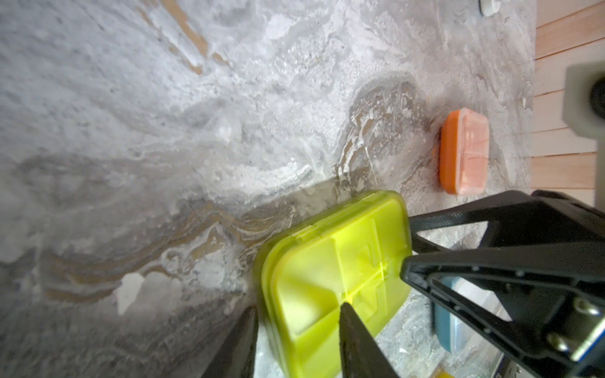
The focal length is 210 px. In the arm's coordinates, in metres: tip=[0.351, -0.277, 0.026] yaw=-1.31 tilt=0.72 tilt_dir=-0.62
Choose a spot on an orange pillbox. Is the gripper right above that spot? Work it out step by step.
Orange pillbox: at (465, 131)
Where the gripper would land: (297, 313)
Offset right in the image ~ 0.163 m
Offset up in the image ~ 0.095 m
Image right, in the arm's axes = (cos(yaw), sin(yaw)) = (cos(-1.31), sin(-1.31)) = (0.258, -0.966)
Image up, in the arm's axes = (-sin(yaw), cos(yaw)) = (0.966, 0.258)
Move = offset right * image right + offset up * image up = 0.163 * (0.258, -0.966) + 0.095 * (0.966, 0.258) = (0.134, -0.133) m
Goal = tip + move = (0.351, -0.277) + (0.134, -0.133) = (0.485, -0.410) m
Distance to move = sqrt(0.134**2 + (-0.133)**2) = 0.189 m
Lined up (within 0.02 m)? 0.189 >= 0.02, so no
